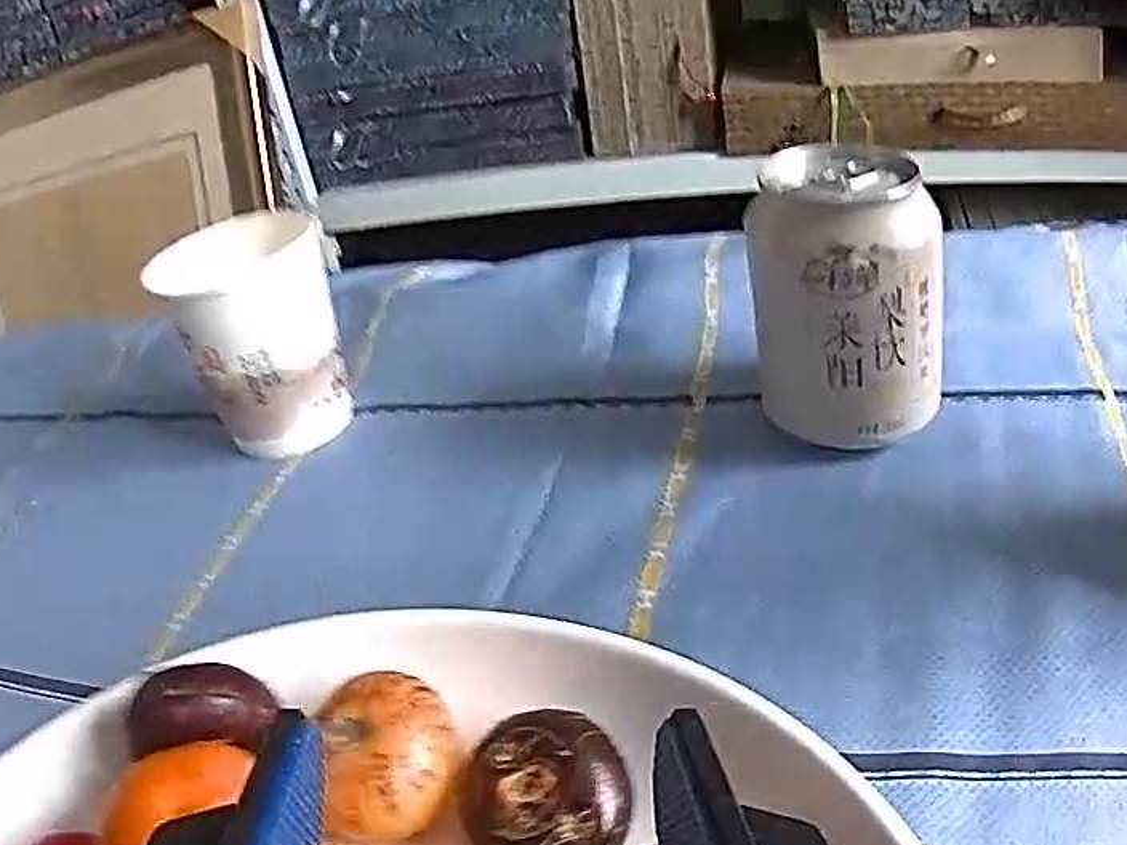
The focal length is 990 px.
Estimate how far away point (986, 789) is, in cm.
20.4
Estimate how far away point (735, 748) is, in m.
0.199
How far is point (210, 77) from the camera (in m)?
1.116
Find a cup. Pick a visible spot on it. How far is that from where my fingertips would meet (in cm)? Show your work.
Where the fingertips would meet: at (501, 759), depth ≈ 12.9 cm
Cup: at (242, 288), depth ≈ 34.6 cm
Ahead = object depth − fingertip depth = 34.6 − 12.9 = 21.7 cm
Right of the fingertips ≈ -9.2 cm
Down from the fingertips ≈ -10.9 cm
Straight-line distance = √(ahead² + right² + down²) = √(21.7² + (-9.2)² + (-10.9)²) = 26.0 cm
